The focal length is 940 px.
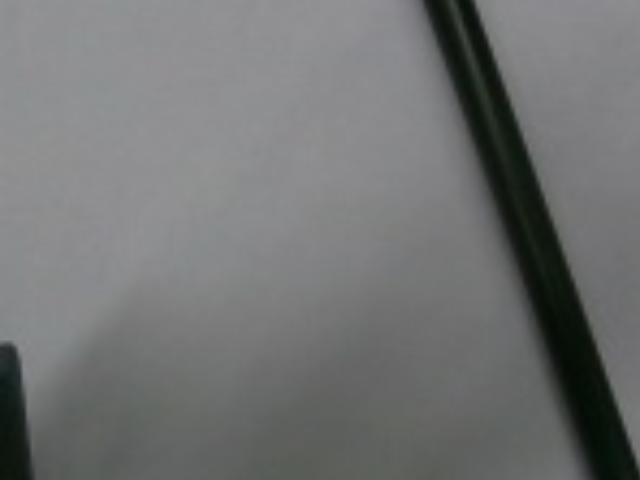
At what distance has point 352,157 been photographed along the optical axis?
11.8 cm

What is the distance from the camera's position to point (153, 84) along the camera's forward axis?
117mm

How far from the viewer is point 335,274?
0.12 metres

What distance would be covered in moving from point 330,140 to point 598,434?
50mm

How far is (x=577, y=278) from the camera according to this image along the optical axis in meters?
0.12

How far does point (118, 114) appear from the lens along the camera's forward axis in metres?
0.12

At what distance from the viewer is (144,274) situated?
0.380ft

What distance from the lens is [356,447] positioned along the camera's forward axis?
0.384 ft

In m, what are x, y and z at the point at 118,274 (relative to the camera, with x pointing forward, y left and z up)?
(0.116, 0.025, -0.004)

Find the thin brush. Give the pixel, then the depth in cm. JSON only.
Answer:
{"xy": [516, 179], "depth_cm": 11.7}

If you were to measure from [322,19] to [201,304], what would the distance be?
3.8 centimetres

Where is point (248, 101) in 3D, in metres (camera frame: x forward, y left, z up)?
(0.117, 0.009, 0.017)

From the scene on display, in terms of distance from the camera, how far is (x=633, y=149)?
12.1 cm

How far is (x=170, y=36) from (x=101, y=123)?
0.01 m

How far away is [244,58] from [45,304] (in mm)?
39
